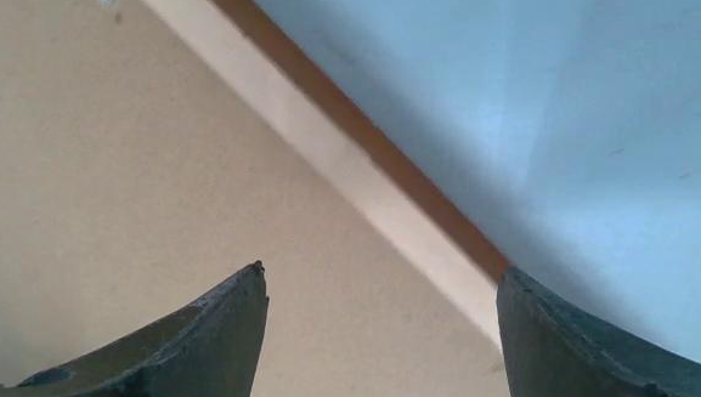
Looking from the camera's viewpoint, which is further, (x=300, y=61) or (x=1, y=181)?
(x=1, y=181)

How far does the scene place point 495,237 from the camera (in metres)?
0.167

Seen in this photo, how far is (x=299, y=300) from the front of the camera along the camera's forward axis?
0.660 ft

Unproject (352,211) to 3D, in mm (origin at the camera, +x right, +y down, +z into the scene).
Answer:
(1, 5, 177)

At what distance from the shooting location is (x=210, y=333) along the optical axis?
10.1 cm

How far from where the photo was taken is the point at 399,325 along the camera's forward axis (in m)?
0.190

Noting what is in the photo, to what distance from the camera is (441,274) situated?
0.532 ft

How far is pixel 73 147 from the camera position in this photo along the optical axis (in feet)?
0.691

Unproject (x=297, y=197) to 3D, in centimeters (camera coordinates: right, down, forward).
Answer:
(-1.8, 0.0, 18.4)

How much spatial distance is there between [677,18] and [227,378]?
13.6cm

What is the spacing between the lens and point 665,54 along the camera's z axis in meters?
0.130

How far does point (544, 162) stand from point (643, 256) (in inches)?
1.68

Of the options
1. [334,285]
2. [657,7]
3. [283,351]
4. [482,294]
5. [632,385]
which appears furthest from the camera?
[283,351]

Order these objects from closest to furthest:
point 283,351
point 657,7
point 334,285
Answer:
1. point 657,7
2. point 334,285
3. point 283,351

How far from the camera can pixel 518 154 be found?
0.503ft

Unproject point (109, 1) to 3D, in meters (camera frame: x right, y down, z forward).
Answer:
(-0.079, -0.065, 0.180)

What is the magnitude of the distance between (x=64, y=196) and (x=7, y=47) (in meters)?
0.059

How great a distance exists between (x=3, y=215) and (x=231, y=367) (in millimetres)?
184

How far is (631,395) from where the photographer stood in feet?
0.216

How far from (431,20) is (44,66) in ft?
0.474

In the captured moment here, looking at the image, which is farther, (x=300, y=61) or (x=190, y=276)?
(x=190, y=276)

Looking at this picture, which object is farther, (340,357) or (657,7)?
(340,357)

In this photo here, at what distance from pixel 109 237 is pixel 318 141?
0.115m
